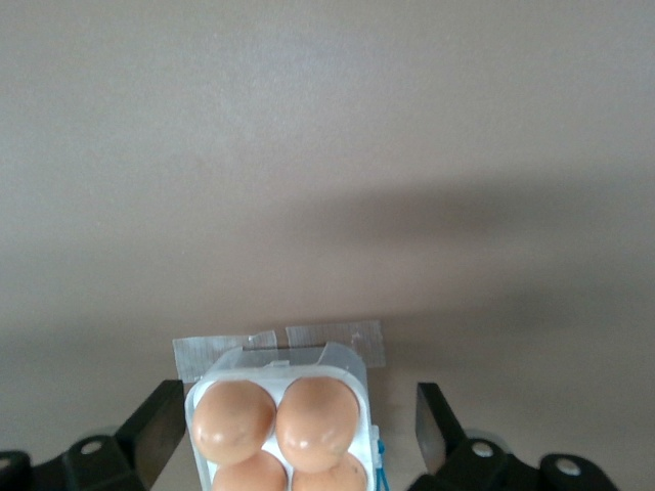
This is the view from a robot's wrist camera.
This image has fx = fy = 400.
**Question:** How far forward is the orange-brown egg at column 260, row 473, measured from the fingertips along where the gripper points (cm)?
**Answer:** Approximately 2.4 cm

**Question:** How much should the claw move across and up or down to aim at the orange-brown egg at column 260, row 473 (cm)?
**Answer:** Left 2.3 cm; down 5.5 cm

